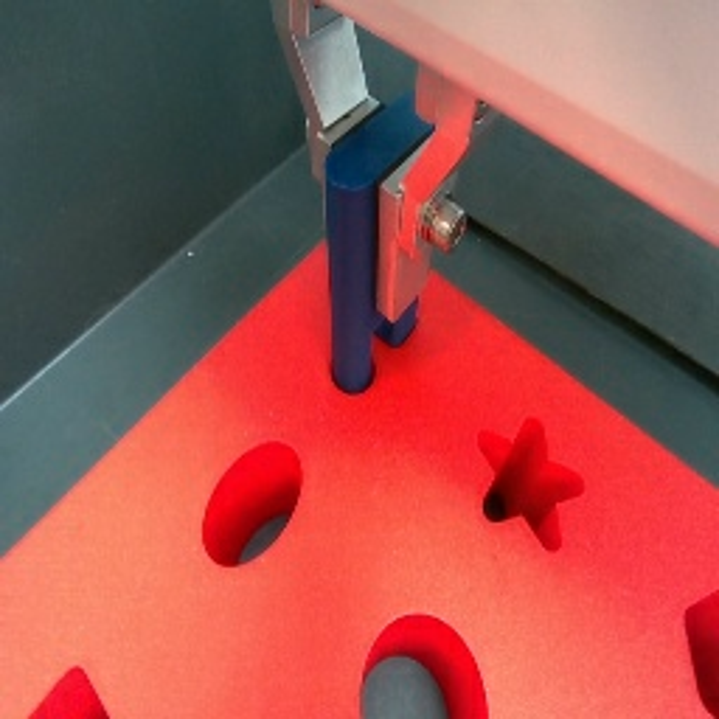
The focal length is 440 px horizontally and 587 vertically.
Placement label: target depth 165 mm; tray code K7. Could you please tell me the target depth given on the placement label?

It is 165 mm.

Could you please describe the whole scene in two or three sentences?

A metal gripper is holding a blue two-pronged piece whose ends meet a red board. The board has several cut-out holes, including rounded ones and a star. Dark grey surfaces surround the board.

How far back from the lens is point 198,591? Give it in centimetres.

The camera is separated from point 198,591 by 13.2 cm.

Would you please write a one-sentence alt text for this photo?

A gripper holds a blue two-pronged piece at a red board with shaped cut-outs.

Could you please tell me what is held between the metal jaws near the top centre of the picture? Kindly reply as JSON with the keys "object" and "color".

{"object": "two-pronged peg", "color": "blue"}

